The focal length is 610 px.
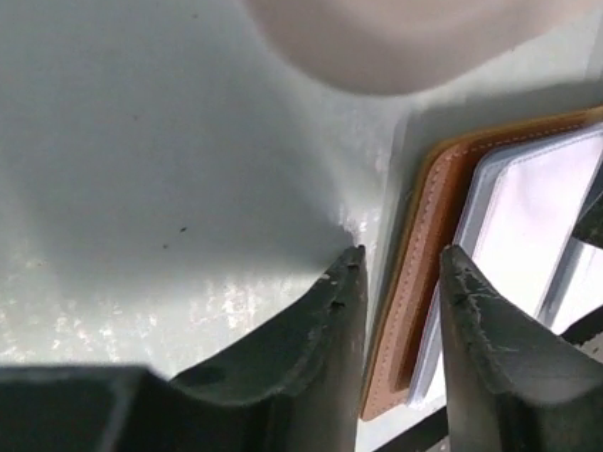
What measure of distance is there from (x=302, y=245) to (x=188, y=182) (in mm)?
35

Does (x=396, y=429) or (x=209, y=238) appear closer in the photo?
(x=209, y=238)

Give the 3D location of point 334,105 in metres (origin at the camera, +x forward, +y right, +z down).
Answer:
(0.121, 0.007, -0.024)

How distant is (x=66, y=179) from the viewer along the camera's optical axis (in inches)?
4.04

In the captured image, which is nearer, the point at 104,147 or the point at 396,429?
the point at 104,147

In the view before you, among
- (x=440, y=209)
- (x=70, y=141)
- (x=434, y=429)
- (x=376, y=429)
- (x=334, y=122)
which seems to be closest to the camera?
(x=70, y=141)

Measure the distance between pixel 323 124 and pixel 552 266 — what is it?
0.117 metres

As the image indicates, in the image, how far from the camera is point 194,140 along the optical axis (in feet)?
0.361

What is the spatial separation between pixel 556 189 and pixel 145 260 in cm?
11.4

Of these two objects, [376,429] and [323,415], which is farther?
[376,429]

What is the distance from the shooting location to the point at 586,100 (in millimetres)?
167

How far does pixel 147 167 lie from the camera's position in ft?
0.356

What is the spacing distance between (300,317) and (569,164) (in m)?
0.105

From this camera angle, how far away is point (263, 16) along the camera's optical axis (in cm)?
10.2

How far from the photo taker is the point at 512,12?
0.130 meters

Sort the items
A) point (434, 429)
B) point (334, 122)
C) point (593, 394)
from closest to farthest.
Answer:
point (593, 394)
point (334, 122)
point (434, 429)

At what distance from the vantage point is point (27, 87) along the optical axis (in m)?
0.091

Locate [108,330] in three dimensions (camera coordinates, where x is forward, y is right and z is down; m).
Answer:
(0.125, -0.036, 0.020)

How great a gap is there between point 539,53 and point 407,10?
48mm

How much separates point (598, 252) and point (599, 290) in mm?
43

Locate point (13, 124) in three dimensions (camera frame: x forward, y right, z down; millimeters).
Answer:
(94, -40, -15)

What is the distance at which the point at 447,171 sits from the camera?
0.147 m

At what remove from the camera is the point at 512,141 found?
0.153 meters
